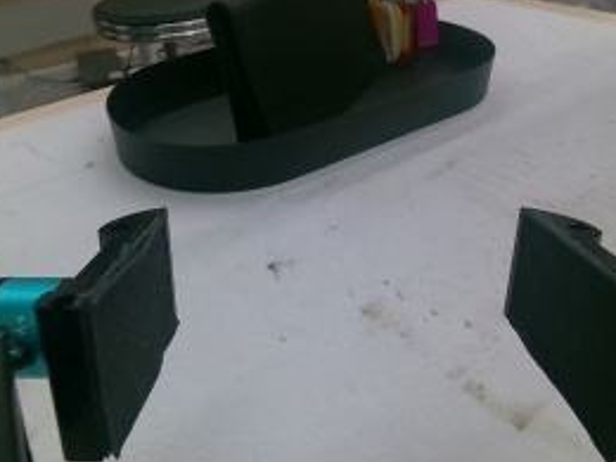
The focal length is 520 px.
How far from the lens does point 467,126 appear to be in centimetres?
35.1

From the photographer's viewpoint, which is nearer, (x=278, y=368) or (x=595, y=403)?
(x=595, y=403)

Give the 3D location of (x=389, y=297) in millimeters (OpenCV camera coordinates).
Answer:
(35, 29, 223)

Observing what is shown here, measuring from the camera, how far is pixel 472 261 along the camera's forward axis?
24.1 cm

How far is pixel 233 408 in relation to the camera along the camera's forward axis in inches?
7.11

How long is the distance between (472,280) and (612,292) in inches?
6.16

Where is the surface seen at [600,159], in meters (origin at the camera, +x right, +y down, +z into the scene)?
(0.176, -0.043, 0.313)

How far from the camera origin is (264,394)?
0.185 meters

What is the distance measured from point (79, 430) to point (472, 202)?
0.803ft

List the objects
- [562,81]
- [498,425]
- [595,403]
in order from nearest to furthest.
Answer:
[595,403] → [498,425] → [562,81]

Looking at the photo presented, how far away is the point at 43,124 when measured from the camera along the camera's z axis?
1.215 feet

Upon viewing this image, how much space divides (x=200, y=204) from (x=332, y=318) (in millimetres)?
110

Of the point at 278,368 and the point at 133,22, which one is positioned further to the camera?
the point at 133,22

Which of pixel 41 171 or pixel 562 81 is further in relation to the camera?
pixel 562 81

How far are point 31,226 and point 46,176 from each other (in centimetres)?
5.2

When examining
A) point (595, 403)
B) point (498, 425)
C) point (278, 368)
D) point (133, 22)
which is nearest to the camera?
point (595, 403)

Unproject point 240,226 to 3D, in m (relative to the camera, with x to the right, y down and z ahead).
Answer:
(-0.035, -0.002, 0.267)

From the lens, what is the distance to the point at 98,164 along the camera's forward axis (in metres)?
0.322

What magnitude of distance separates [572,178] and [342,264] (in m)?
0.152

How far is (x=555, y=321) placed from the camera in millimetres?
93

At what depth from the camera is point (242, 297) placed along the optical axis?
225 millimetres

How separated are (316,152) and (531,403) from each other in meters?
0.176

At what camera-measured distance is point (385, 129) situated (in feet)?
1.070
